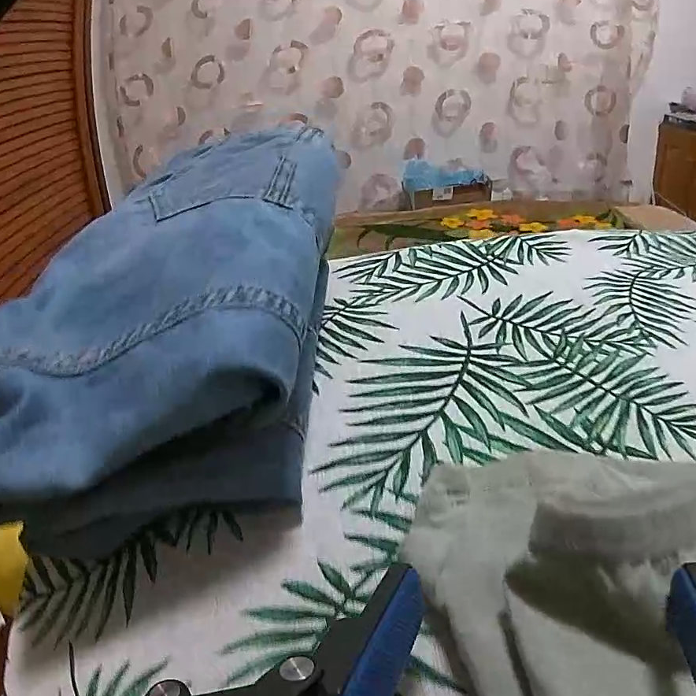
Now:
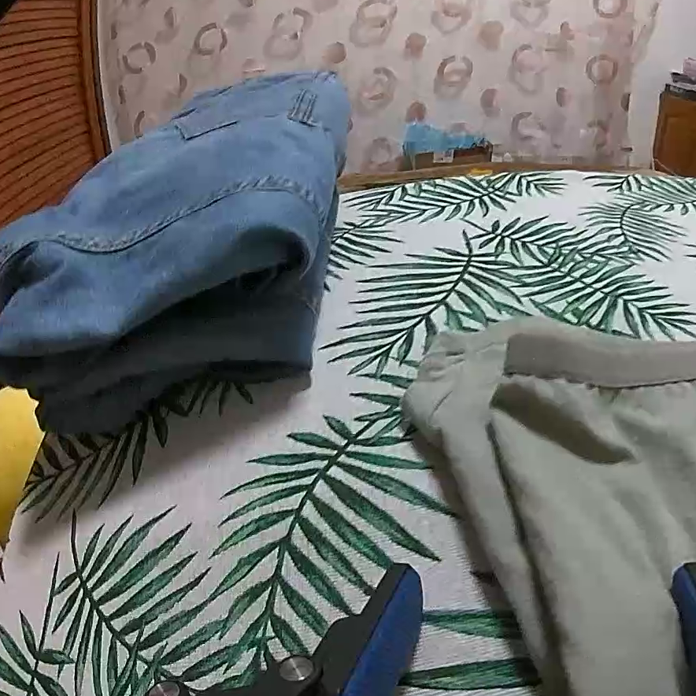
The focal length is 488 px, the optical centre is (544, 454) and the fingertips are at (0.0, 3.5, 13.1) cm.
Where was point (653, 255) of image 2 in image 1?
[665, 339]
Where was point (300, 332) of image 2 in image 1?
[286, 465]
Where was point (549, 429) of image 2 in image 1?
[568, 613]
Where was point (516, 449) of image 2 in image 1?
[533, 644]
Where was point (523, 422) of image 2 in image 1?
[540, 608]
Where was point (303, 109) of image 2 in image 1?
[280, 186]
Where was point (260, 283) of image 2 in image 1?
[236, 417]
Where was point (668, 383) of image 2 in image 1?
[690, 538]
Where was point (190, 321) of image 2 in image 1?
[164, 462]
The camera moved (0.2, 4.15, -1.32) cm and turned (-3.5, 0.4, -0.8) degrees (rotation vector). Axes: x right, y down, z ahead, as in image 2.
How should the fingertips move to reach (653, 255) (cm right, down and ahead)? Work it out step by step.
Match in image 1: (665, 339)
Lens distortion: too large to triangulate
Estimated depth ≈ 27.8 cm
Right of the camera ≈ 6.7 cm
Down from the camera ≈ -12.3 cm
Offset = (right, down, depth) - fingertips = (6.7, -12.3, 27.8) - (0.0, 3.5, 13.1) = (6.7, -15.8, 14.7) cm
Is that point where the fingertips would close? no
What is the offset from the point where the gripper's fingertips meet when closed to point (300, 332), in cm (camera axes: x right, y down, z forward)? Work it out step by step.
Match in image 1: (286, 465)
Lens distortion: too large to triangulate
Estimated depth ≈ 17.3 cm
Right of the camera ≈ -9.8 cm
Down from the camera ≈ -4.9 cm
Offset = (right, down, depth) - fingertips = (-9.8, -4.9, 17.3) - (0.0, 3.5, 13.1) = (-9.8, -8.4, 4.2) cm
Is that point where the fingertips would close? no
